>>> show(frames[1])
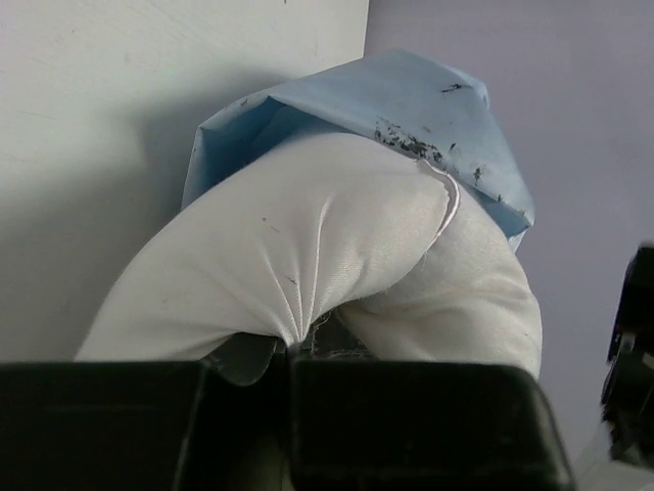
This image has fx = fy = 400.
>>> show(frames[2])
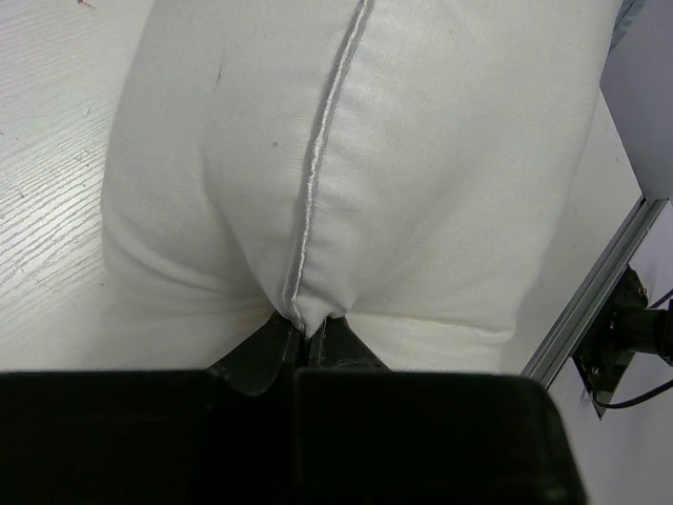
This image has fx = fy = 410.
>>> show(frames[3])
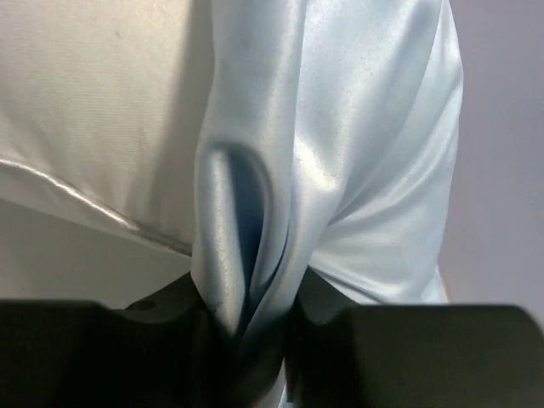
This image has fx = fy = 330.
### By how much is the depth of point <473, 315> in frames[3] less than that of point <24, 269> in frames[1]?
16.1 centimetres

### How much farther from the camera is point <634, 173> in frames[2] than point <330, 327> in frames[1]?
60.5 centimetres

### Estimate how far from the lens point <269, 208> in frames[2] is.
~14.5 centimetres

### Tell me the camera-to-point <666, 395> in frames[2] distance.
~67.7 centimetres

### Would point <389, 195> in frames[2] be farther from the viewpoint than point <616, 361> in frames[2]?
no

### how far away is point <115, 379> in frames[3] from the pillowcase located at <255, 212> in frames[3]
~5.4 centimetres

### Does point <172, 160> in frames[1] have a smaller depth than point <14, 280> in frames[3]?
no

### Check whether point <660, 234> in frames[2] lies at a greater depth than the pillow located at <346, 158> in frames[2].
yes

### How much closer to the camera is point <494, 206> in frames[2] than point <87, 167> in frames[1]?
5.6 centimetres

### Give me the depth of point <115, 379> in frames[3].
~4.4 centimetres

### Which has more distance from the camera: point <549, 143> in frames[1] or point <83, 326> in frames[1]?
point <549, 143> in frames[1]

